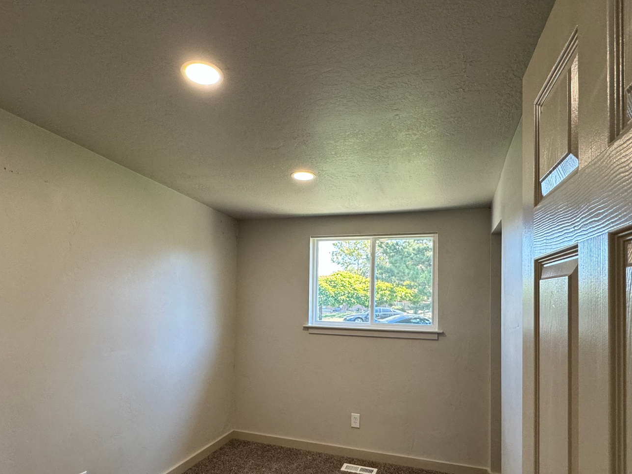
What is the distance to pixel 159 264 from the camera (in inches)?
104

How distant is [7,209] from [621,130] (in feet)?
7.00

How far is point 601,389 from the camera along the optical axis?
44cm

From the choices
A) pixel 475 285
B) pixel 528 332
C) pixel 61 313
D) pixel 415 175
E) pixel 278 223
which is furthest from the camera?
pixel 278 223

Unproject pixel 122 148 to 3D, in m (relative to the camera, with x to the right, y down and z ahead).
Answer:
(-1.06, -0.46, 2.07)

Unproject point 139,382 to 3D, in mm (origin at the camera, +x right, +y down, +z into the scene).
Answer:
(-1186, 991, 2353)

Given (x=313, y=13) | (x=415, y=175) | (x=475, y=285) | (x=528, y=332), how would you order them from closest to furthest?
(x=528, y=332), (x=313, y=13), (x=415, y=175), (x=475, y=285)

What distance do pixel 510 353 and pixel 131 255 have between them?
2.33m

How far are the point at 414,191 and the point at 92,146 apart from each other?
2.01 metres

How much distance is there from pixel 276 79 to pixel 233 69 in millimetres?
149

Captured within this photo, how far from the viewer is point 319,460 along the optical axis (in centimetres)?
300

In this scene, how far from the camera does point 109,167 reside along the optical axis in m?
2.26

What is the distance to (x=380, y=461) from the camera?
9.86 feet

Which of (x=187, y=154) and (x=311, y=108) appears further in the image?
(x=187, y=154)

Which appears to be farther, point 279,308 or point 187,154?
point 279,308

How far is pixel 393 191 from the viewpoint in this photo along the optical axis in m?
2.74

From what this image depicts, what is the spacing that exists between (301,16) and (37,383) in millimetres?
1960

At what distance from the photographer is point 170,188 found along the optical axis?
2.77 m

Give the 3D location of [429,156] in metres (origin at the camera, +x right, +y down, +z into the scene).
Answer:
(0.60, -0.40, 2.09)

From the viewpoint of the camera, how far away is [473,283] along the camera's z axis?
3.09 metres

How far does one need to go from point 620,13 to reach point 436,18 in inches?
27.3

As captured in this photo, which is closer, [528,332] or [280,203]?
[528,332]

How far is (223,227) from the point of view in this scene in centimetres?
351
